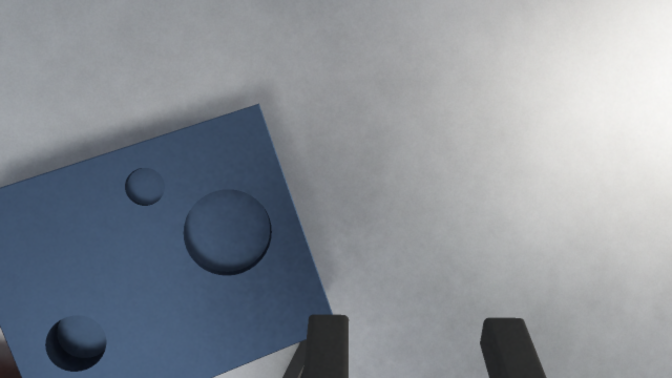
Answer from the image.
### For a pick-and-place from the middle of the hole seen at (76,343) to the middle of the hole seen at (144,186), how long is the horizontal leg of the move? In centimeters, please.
7 cm

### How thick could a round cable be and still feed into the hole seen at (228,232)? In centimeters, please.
4 cm

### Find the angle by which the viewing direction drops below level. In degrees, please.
78°

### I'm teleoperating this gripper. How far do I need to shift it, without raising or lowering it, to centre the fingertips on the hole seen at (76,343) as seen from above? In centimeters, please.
10 cm

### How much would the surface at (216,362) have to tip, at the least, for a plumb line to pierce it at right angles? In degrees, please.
0°

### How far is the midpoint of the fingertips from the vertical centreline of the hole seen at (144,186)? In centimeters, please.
8 cm

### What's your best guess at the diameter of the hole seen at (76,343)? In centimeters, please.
2 cm

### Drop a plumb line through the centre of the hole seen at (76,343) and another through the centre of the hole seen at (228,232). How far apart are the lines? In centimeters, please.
7 cm

